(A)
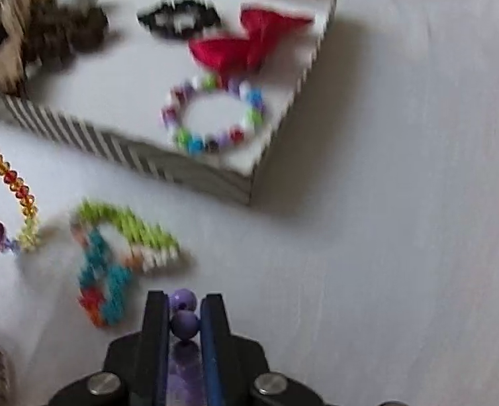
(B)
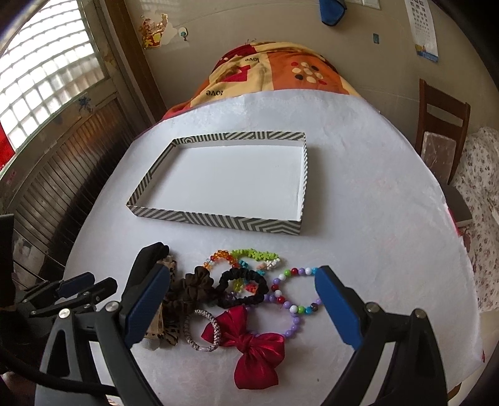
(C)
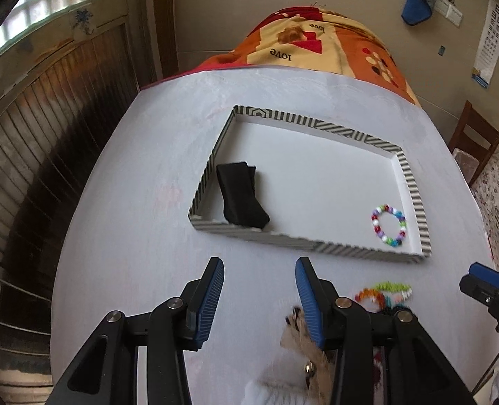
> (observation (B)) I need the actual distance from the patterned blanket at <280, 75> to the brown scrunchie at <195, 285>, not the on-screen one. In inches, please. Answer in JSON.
{"result_in": 24.4}
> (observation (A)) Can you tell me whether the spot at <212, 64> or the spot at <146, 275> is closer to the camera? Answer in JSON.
{"result": "spot at <146, 275>"}
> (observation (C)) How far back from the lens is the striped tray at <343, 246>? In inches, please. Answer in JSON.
{"result_in": 8.7}
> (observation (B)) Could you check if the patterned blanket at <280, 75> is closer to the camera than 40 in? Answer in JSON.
{"result": true}
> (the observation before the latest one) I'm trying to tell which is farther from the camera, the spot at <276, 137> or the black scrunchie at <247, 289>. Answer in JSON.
{"result": "spot at <276, 137>"}
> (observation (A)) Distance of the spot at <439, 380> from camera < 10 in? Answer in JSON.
{"result": true}
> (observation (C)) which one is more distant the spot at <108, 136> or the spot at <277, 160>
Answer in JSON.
{"result": "spot at <108, 136>"}
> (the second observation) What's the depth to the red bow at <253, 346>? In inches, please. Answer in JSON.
{"result_in": 6.7}
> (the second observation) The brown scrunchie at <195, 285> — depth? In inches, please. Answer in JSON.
{"result_in": 8.8}
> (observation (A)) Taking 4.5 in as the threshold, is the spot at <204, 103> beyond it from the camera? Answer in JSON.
{"result": true}
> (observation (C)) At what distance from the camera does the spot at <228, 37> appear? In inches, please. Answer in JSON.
{"result_in": 22.8}
